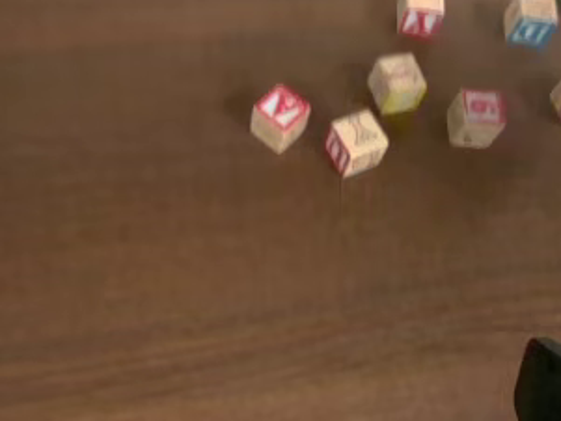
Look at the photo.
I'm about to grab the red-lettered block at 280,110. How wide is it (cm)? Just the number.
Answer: 4
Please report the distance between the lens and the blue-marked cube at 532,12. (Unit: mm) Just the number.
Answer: 484
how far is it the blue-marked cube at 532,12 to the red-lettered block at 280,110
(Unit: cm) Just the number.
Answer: 23
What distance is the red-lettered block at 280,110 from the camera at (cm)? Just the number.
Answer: 43
